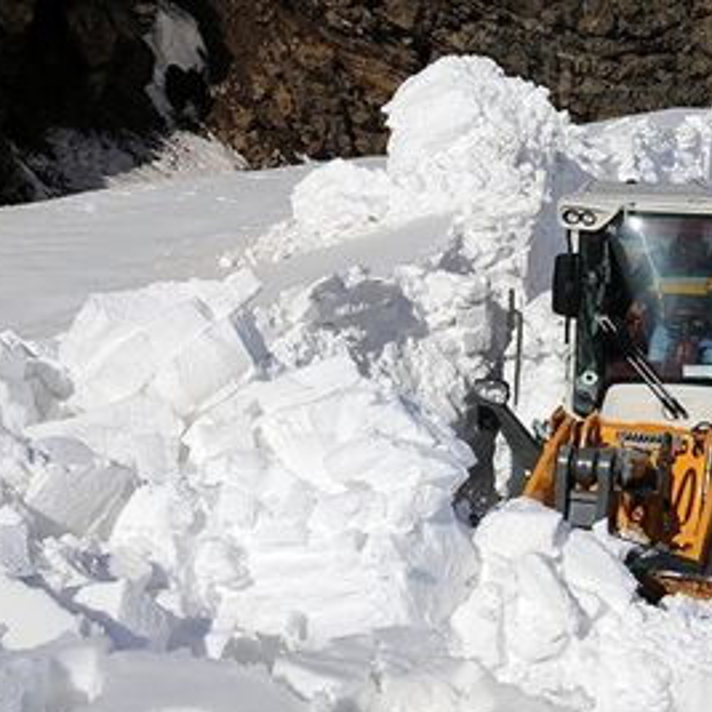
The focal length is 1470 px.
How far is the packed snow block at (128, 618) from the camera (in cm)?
560.9
